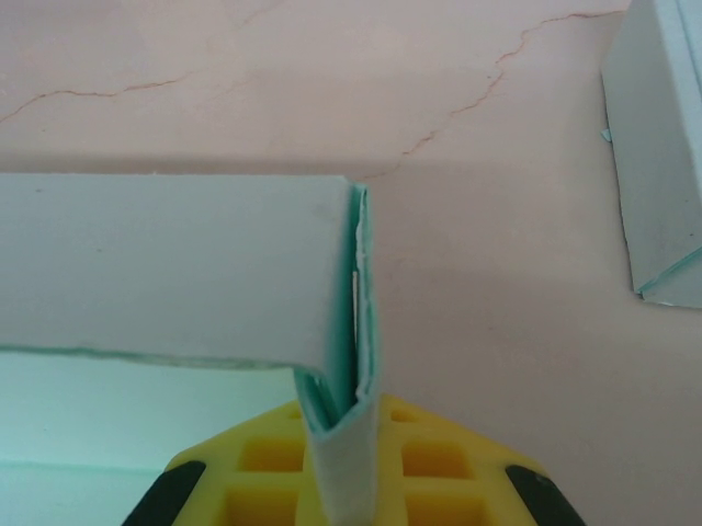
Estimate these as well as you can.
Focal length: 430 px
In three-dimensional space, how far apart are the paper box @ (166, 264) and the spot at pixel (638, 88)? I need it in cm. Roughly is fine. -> It comes to 16 centimeters.
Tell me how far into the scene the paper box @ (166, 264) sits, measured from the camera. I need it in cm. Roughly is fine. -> It's about 8 centimeters away.
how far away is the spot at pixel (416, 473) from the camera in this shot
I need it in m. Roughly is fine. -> Roughly 0.07 meters from the viewpoint.
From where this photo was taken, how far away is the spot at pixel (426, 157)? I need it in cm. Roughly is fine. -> About 17 centimeters from the camera.
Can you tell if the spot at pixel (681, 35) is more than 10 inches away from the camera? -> nope
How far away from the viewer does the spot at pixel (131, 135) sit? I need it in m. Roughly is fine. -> It's 0.19 meters away.
